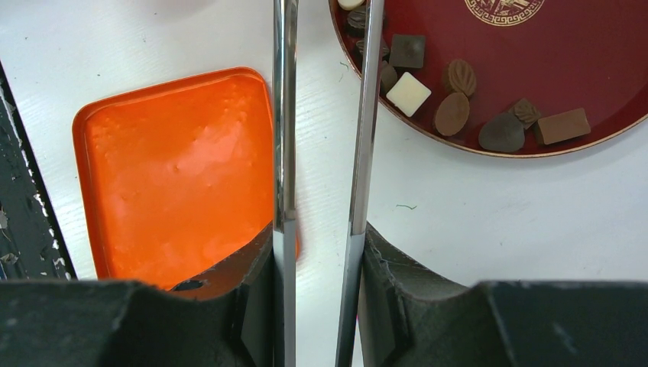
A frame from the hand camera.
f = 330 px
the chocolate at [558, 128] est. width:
2.1 cm.
